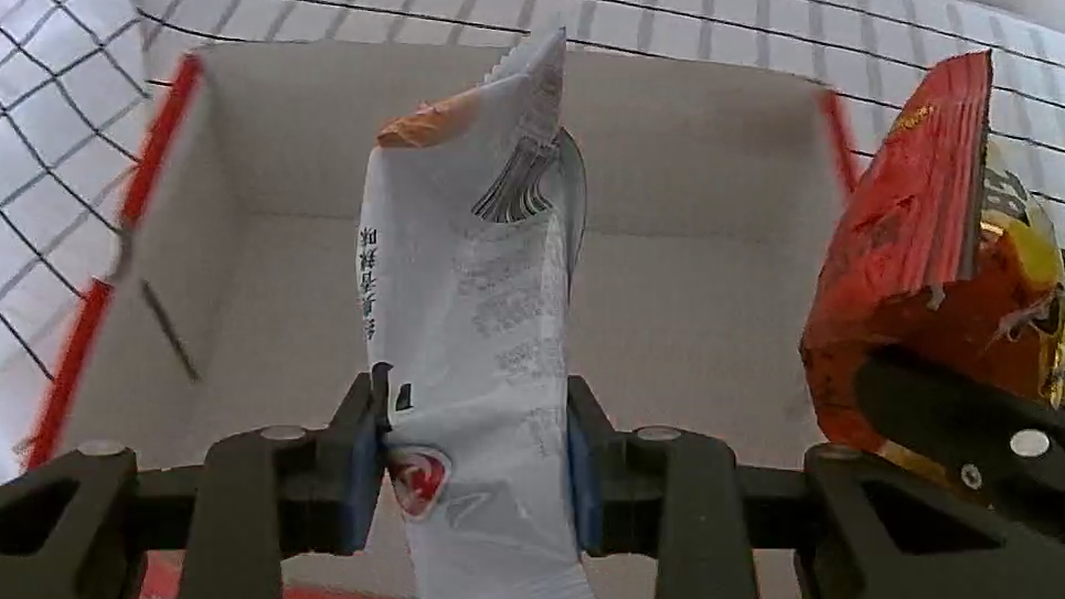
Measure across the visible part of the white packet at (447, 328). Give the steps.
Physical size ≈ 3.4 cm
Edges: (366, 331), (563, 325)
Apparent size = √((563 - 366)² + (331 - 325)²) = 197 px
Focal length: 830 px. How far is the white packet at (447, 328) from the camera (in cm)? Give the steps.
Distance = focal length × physical size / apparent size = 830 × 3.4 / 197 = 14.3 cm
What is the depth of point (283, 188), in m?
0.390
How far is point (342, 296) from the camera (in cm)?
37.8
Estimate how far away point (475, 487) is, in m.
0.129
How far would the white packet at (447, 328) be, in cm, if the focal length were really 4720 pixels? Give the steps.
Distance = focal length × physical size / apparent size = 4720 × 3.4 / 197 = 81.5 cm
